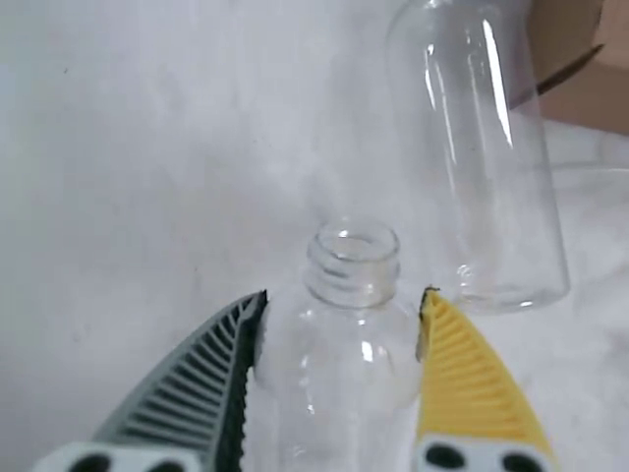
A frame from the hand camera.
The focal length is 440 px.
point (517,131) camera range (centimetres):
16.0
point (135,252) depth from viewpoint (centimetres):
16.9
measured depth of point (12,320) (centimetres):
17.2
point (536,194) z distance from camera (centimetres):
16.0
point (162,226) observed depth (centimetres):
16.8
depth reading for point (194,61) (centimetres):
16.6
